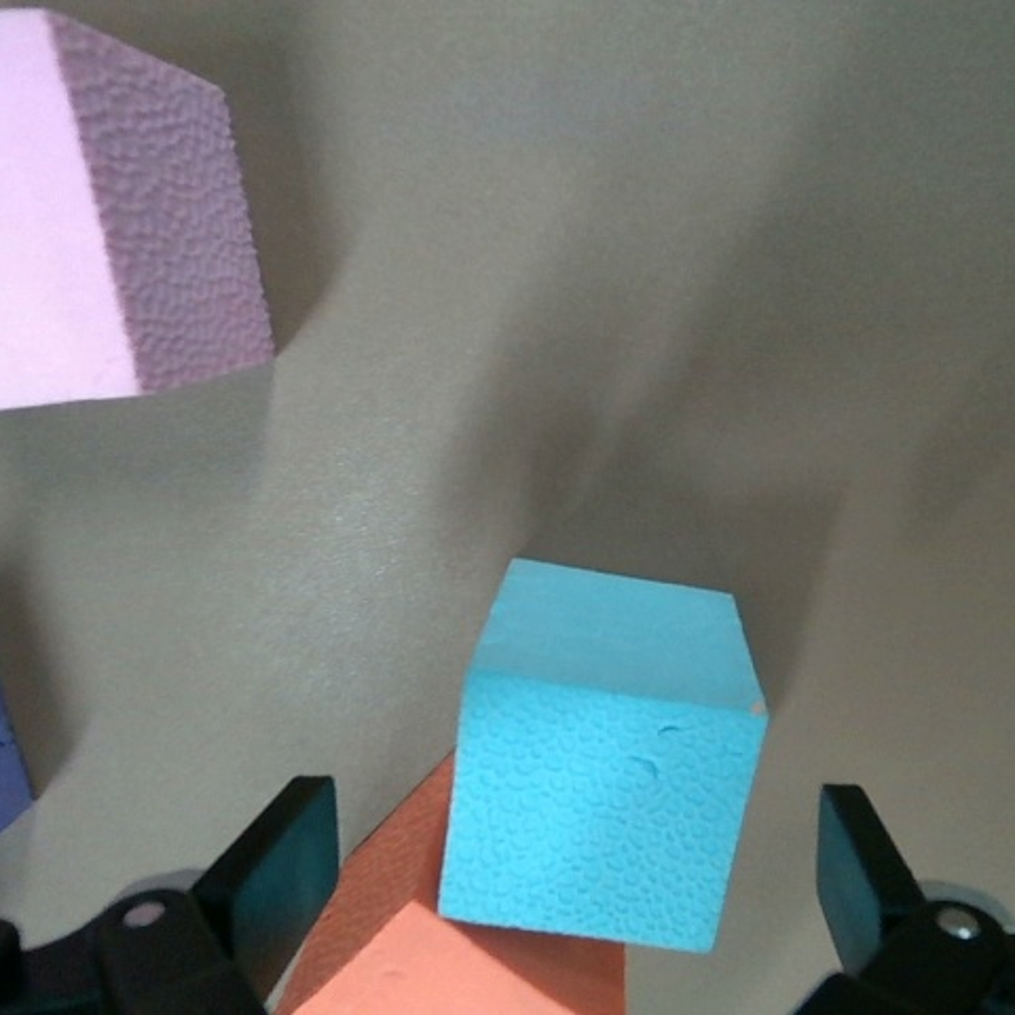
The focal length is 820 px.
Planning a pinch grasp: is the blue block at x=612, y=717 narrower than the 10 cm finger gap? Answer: yep
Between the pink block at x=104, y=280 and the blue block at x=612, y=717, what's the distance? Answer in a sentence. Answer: A string stretched from the pink block at x=104, y=280 to the blue block at x=612, y=717 would measure 11.8 cm.
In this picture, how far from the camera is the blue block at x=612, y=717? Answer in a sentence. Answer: The blue block at x=612, y=717 appears at a camera distance of 15.8 cm.
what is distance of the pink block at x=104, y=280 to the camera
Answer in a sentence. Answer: As far as I can tell, the pink block at x=104, y=280 is 13.7 cm from the camera.
